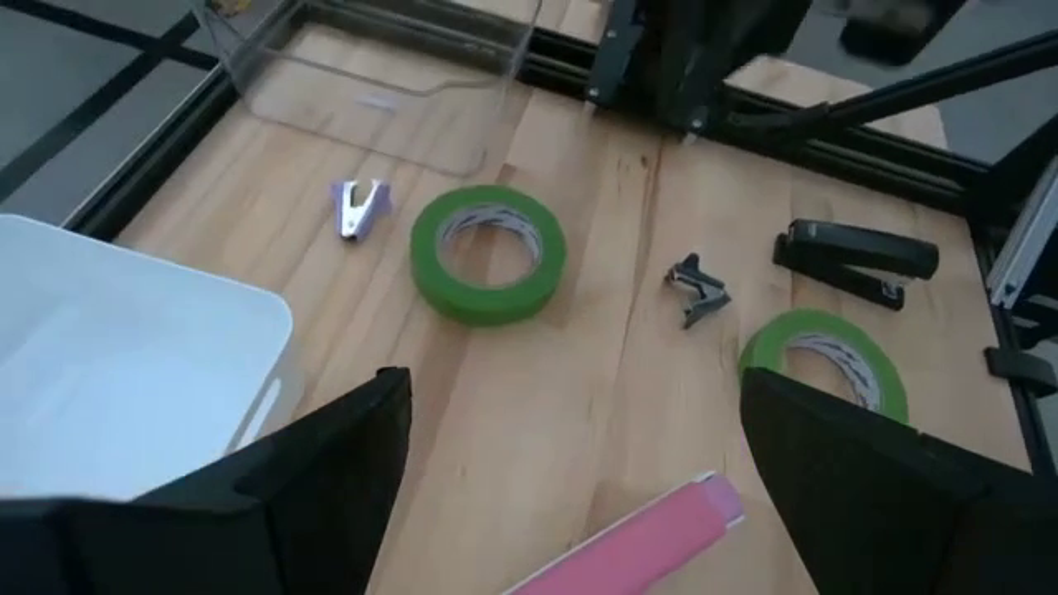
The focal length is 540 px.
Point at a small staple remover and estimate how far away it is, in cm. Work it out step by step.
Pixel: (685, 273)
Opposite edges: (677, 264), (708, 313)
Size in the image = √((708 − 677)² + (313 − 264)²) = 58 px
Physical size ≈ 4.6 cm
Depth = focal length × physical size ÷ size in the image = 540 × 4.6 ÷ 58 = 42.8 cm
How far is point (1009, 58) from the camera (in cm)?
42.9
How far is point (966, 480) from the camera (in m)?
0.062
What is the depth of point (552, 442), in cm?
36.7
